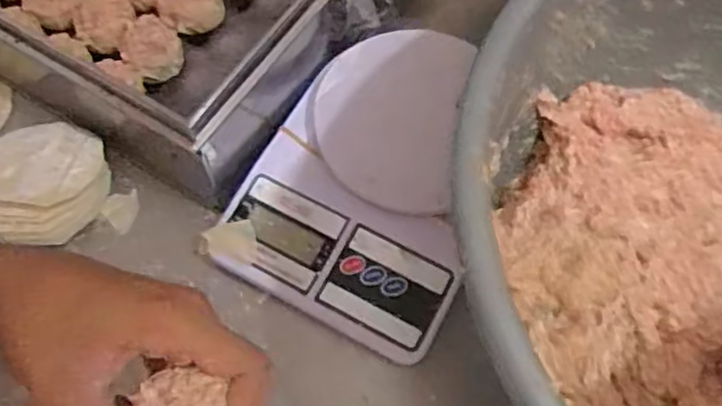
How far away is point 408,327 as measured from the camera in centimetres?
40.2

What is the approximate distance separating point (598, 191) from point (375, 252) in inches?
5.34

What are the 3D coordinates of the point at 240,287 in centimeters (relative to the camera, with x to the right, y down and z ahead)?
(-7.6, 5.3, 42.7)

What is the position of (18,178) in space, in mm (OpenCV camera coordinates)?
(-217, -15, 428)

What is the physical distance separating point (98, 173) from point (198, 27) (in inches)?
5.00

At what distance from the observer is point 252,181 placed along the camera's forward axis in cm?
43.8

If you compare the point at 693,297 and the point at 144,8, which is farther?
the point at 144,8

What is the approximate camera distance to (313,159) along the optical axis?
1.453ft

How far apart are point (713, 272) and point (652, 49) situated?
150mm

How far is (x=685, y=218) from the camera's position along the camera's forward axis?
39.3 centimetres

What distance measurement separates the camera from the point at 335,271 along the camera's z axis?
16.37 inches

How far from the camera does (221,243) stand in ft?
1.387

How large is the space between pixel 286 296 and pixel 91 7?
0.251m

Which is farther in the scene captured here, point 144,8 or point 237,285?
point 144,8

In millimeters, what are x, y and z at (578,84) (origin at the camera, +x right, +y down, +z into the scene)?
(137, -74, 425)

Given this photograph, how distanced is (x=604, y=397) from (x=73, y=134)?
0.361 meters

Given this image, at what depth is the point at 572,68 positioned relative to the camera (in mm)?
414

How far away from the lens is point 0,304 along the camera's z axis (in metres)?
0.306

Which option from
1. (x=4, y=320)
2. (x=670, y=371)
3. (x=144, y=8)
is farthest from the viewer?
(x=144, y=8)

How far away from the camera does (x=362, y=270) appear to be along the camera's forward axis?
41.6 cm

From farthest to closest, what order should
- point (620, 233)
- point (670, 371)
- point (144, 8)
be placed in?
1. point (144, 8)
2. point (620, 233)
3. point (670, 371)

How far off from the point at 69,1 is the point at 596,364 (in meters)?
0.419
